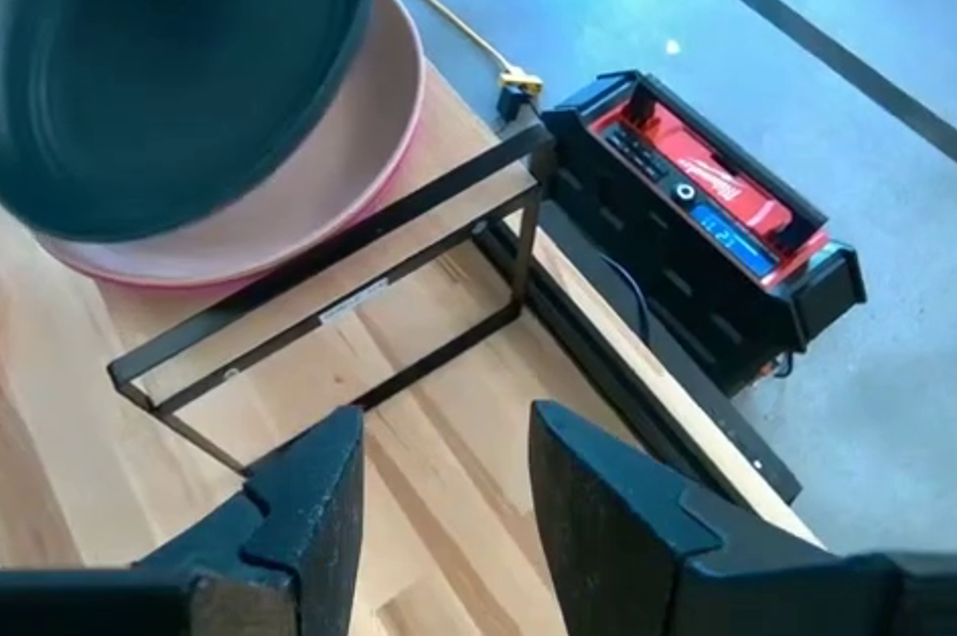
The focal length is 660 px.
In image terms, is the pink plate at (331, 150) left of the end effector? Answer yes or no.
Yes
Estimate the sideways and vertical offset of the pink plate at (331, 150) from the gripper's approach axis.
Left 1.4 in, up 0.9 in
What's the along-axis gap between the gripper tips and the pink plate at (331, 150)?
7.9 in
